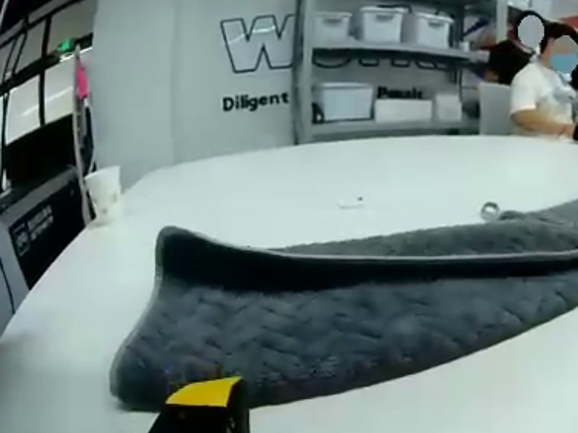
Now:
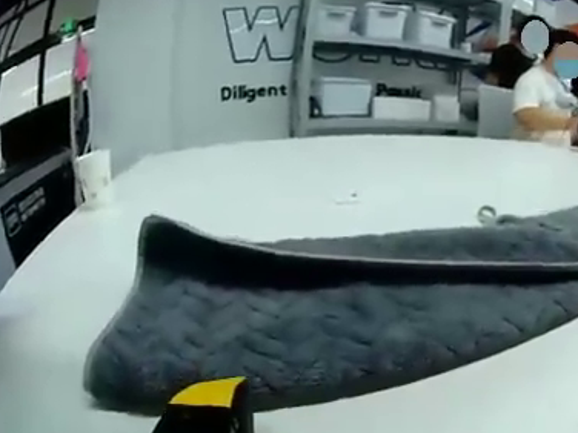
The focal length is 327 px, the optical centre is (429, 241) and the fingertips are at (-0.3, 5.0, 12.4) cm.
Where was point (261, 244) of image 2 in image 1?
[274, 249]
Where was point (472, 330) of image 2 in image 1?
[475, 322]
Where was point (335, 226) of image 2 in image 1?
[343, 229]
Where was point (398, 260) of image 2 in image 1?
[404, 257]
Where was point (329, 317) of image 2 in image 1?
[340, 315]
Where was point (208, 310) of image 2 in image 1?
[224, 315]
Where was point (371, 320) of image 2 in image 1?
[380, 315]
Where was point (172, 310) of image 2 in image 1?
[191, 316]
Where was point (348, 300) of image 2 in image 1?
[358, 298]
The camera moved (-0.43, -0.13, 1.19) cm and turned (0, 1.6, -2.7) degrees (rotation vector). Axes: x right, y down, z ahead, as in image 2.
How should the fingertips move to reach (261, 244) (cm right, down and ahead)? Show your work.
In image 1: (274, 249)
Lens distortion: too large to triangulate
Estimated depth ≈ 22.0 cm
Right of the camera ≈ -12.5 cm
Down from the camera ≈ 0.2 cm
Offset = (right, down, depth) − fingertips = (-12.5, 0.2, 22.0) − (-0.3, 5.0, 12.4) = (-12.2, -4.8, 9.6) cm
If I closed now, would that point be between the fingertips? no
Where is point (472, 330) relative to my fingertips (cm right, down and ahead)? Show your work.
In image 1: (475, 322)
Lens distortion: small
Corrected for the turn = (475, 322) rotated by (0, -1.6, 2.7) degrees = (462, 324)
Shift in x = 462 − 472 = -10 px
Pixels from centre = 462 − 429 = 33 px
Depth = (focal length × move right − pixels from centre × move ahead) / shift = (327 × (-0.43) − 33 × 1.19) / (-10) = (-140.61 − 39.27) / (-10) = -179.88 / (-10) = 18.0 cm
Right of the camera ≈ 2.4 cm
Down from the camera ≈ 5.1 cm
Offset = (right, down, depth) − fingertips = (2.4, 5.1, 18.0) − (-0.3, 5.0, 12.4) = (2.7, 0.1, 5.6) cm
If I closed now, would that point be between the fingertips? no
